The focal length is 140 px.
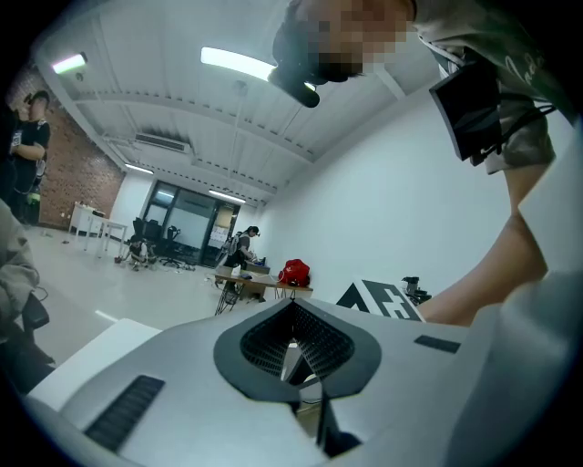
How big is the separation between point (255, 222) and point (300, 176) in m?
2.245

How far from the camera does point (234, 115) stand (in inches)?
88.78

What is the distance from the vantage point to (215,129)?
261.6cm

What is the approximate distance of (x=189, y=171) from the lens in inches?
138.43

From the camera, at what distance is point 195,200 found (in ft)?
12.543

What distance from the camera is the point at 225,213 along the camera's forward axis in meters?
4.173

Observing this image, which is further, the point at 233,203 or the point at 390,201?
the point at 233,203

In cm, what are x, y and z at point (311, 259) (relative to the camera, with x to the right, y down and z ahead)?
(24.5, 31.5, 168.6)

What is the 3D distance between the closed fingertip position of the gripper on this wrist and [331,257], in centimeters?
137.5

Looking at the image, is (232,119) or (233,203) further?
(233,203)

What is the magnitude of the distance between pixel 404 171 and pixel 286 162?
3.001 m

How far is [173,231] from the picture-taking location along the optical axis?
3150mm

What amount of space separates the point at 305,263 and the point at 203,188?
4288 mm

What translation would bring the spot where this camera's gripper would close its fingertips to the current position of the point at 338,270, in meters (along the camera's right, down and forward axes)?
(0.443, 0.295, 1.152)

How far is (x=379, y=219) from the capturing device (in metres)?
1.058

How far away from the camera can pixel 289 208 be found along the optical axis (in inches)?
114.57

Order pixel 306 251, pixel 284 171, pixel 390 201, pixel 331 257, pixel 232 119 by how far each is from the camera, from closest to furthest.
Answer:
1. pixel 390 201
2. pixel 331 257
3. pixel 306 251
4. pixel 232 119
5. pixel 284 171

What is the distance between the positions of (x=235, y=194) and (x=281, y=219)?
2.426 meters

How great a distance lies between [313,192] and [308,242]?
89.4cm

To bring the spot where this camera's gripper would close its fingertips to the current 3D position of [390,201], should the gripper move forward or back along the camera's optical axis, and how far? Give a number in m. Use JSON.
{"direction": "forward", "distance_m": 0.897}

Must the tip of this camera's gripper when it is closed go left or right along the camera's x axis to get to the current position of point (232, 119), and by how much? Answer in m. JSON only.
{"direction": "left", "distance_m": 1.267}

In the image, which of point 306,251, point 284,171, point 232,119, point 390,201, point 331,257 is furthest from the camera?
point 284,171

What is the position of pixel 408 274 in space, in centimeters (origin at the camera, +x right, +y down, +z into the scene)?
(75.5, 25.8, 71.5)

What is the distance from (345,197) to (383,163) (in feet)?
1.813

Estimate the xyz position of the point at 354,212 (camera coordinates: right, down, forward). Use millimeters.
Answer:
(654, -228, 1339)

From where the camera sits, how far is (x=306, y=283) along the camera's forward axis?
157.8 centimetres

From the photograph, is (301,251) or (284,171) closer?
(301,251)
